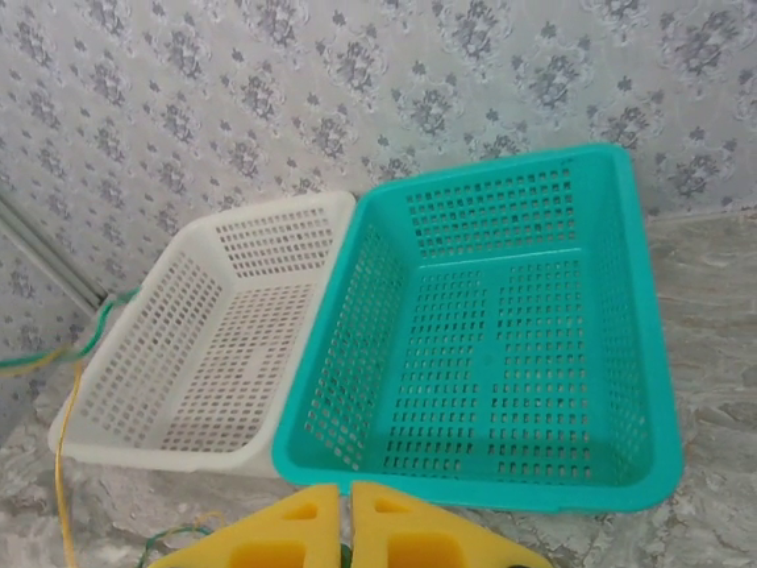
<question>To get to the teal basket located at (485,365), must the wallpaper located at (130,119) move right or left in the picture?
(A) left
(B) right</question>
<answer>B</answer>
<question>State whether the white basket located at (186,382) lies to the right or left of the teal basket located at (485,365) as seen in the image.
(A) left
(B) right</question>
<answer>A</answer>
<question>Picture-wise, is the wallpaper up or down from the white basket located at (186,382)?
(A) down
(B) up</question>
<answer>B</answer>
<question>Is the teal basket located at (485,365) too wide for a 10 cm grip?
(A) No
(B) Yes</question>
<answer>B</answer>
